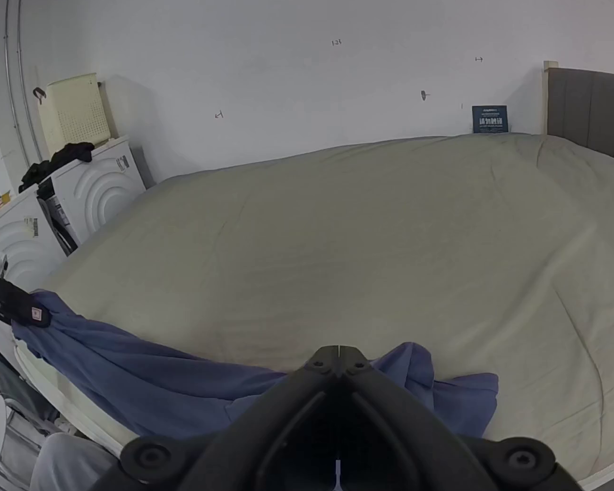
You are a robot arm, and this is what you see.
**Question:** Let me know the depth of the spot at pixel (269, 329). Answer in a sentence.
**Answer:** In this image, the depth of the spot at pixel (269, 329) is roughly 13.7 in.

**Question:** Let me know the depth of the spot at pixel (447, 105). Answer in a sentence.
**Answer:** In this image, the depth of the spot at pixel (447, 105) is roughly 36.8 in.

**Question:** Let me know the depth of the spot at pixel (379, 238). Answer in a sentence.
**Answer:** In this image, the depth of the spot at pixel (379, 238) is roughly 18.0 in.

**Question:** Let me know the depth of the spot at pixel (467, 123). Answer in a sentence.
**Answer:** In this image, the depth of the spot at pixel (467, 123) is roughly 37.5 in.

